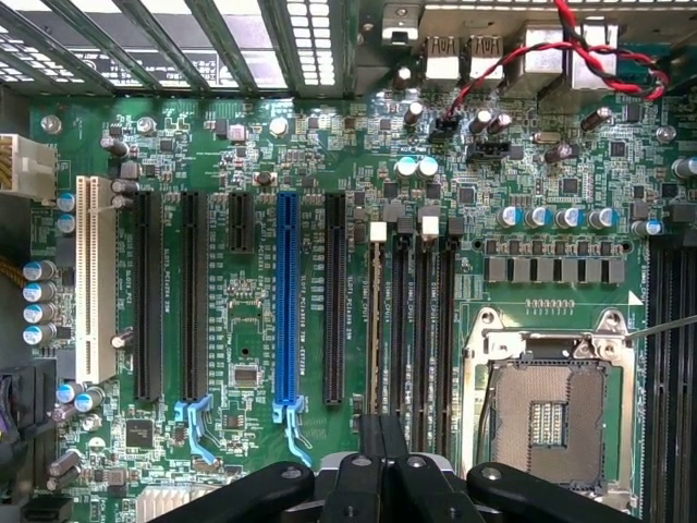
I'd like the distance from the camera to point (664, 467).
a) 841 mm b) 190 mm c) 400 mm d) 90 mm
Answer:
b) 190 mm
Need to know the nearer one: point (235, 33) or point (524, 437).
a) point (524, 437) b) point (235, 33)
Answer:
b) point (235, 33)
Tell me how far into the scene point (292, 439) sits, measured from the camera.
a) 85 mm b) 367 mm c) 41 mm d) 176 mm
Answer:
d) 176 mm
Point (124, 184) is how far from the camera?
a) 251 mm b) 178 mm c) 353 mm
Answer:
b) 178 mm
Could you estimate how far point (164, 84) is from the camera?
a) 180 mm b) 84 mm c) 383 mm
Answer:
a) 180 mm
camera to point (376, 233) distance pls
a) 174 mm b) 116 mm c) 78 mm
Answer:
a) 174 mm
